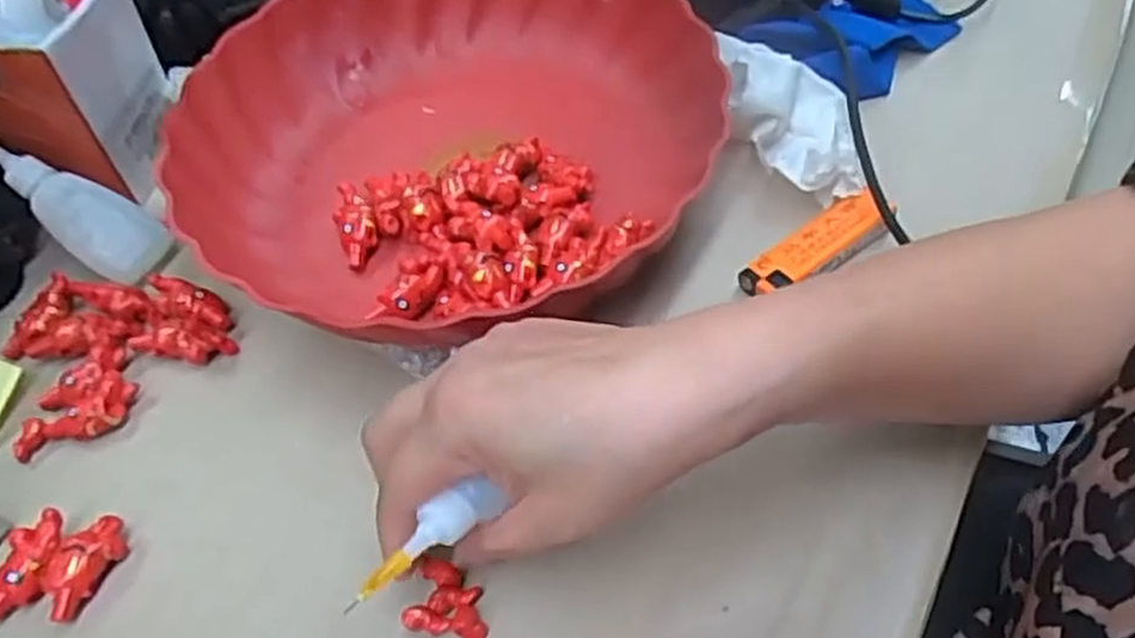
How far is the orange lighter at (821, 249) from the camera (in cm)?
39.5
